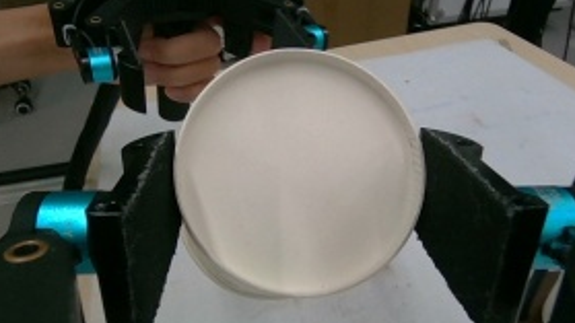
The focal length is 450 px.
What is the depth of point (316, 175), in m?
0.099
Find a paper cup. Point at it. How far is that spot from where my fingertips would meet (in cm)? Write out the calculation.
Where the fingertips would meet: pixel (297, 214), depth ≈ 11.2 cm
Paper cup: pixel (299, 167), depth ≈ 9.9 cm
Ahead = object depth - fingertip depth = 9.9 - 11.2 = -1.3 cm
Right of the fingertips ≈ 0.0 cm
Down from the fingertips ≈ -1.1 cm
Straight-line distance = √(ahead² + right² + down²) = √((-1.3)² + 0.0² + (-1.1)²) = 1.7 cm
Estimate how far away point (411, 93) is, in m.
0.497
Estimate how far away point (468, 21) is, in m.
1.220
